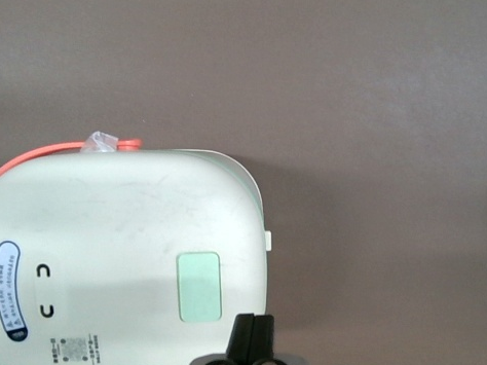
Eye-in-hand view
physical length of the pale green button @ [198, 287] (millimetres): 45
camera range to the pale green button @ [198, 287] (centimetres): 24
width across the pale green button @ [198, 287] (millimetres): 25
